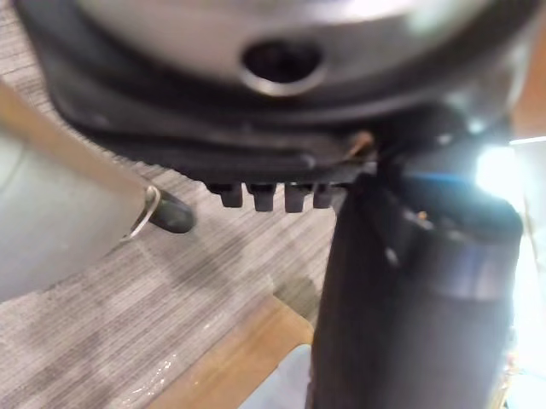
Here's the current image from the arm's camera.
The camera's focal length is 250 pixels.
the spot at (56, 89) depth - 4.6 cm
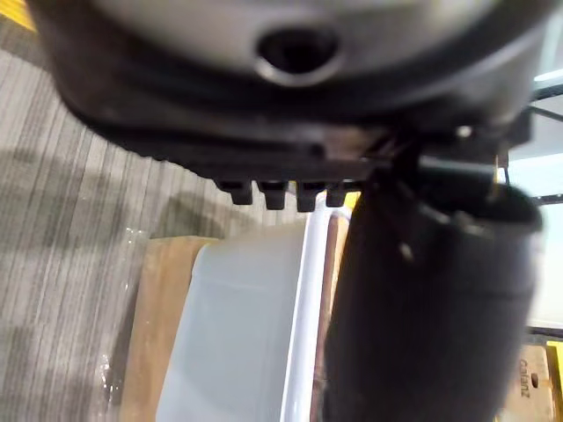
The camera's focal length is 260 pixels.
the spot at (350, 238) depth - 6.6 cm
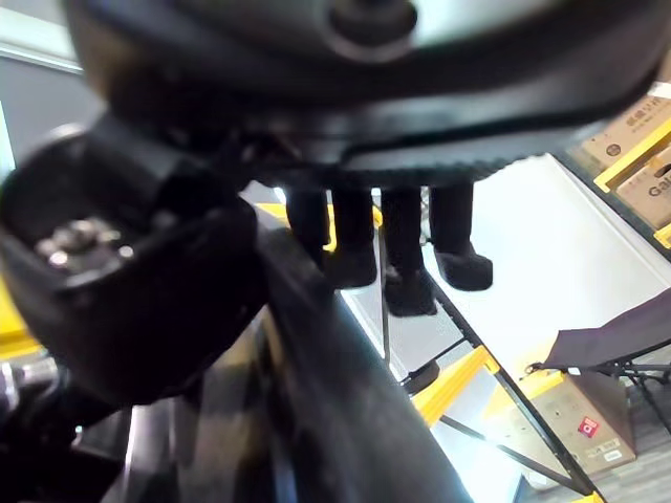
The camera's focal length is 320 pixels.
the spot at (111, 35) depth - 4.4 cm
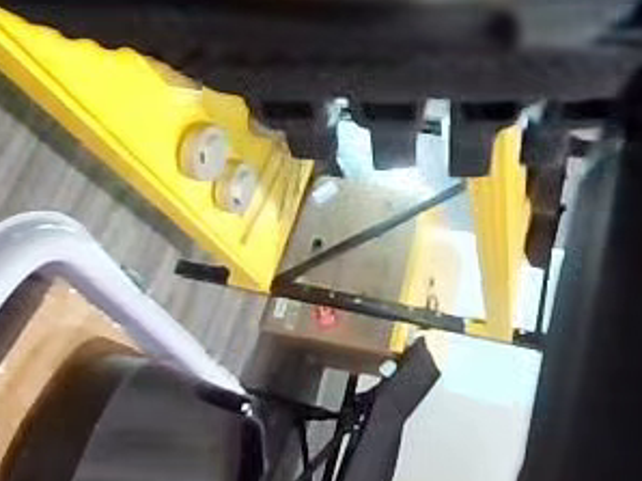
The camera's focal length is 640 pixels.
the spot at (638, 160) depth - 4.9 cm
